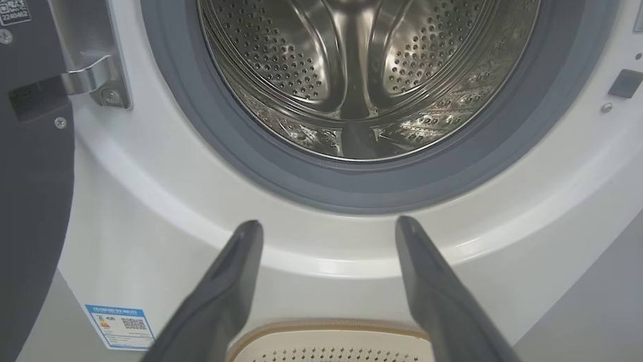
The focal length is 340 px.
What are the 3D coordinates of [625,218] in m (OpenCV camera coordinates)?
(0.309, 0.039, 0.331)

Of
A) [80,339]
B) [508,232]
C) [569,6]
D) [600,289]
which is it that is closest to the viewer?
[569,6]

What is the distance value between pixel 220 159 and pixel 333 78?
34.3 cm

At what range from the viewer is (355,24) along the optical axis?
20.81 inches

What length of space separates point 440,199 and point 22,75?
322 millimetres

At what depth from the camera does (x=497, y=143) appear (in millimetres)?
303

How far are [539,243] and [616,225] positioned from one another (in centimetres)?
7.9

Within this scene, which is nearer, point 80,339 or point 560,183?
point 560,183

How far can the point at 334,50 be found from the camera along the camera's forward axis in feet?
1.818

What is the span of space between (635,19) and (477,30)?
1.109 ft

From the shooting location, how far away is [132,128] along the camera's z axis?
275 millimetres

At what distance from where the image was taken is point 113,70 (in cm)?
23.9

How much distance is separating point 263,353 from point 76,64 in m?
0.355

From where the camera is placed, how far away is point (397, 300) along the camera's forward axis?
411 millimetres

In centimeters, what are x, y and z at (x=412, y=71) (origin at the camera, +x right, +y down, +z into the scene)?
(15.7, -18.8, 58.0)

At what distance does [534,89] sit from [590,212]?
0.476 ft

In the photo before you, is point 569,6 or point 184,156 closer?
point 569,6

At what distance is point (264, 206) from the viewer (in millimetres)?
334

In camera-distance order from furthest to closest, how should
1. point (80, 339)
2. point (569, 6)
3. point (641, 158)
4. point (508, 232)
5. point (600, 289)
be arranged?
point (600, 289) > point (80, 339) > point (508, 232) > point (641, 158) > point (569, 6)

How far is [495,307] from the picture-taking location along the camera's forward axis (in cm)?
42.9

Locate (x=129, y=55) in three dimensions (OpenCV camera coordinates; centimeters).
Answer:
(-13.0, -8.5, 23.6)

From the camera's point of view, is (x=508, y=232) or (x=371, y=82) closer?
(x=508, y=232)

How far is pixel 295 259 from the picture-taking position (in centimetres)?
37.3
